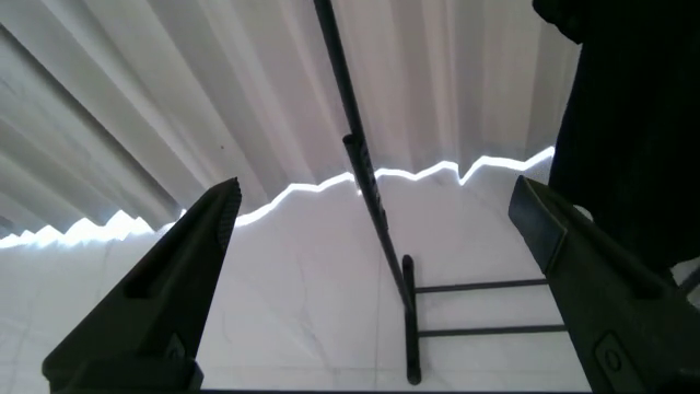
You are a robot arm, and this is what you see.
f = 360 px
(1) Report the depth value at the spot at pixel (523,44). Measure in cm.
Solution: 101.0
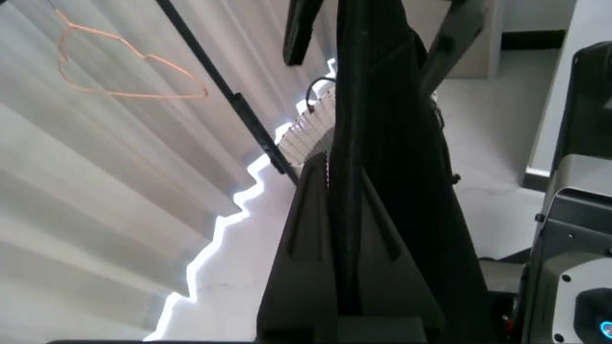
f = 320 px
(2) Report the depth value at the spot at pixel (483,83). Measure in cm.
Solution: 145.0
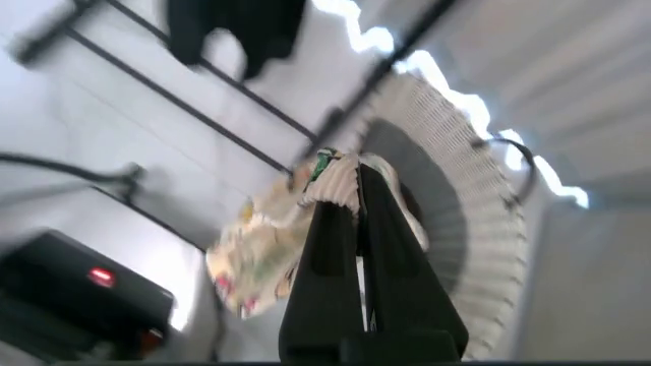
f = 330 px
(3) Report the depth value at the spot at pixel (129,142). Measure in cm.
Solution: 84.3
